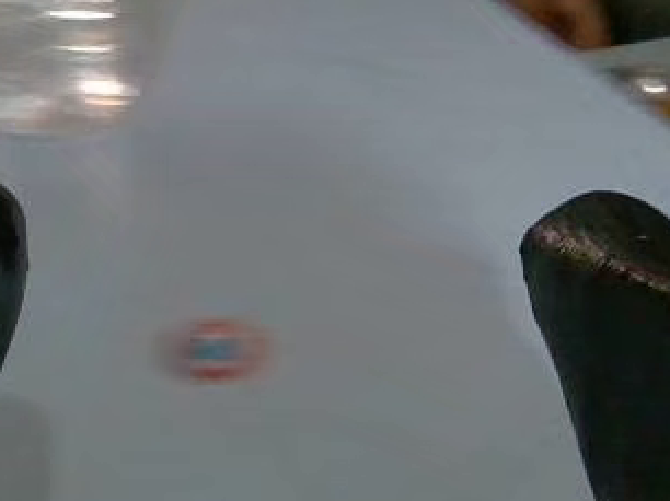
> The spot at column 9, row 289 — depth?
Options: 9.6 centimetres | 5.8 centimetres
9.6 centimetres
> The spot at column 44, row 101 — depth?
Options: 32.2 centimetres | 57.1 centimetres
32.2 centimetres
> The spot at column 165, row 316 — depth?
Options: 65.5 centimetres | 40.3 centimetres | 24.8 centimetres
24.8 centimetres
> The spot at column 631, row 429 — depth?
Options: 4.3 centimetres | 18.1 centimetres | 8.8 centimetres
8.8 centimetres
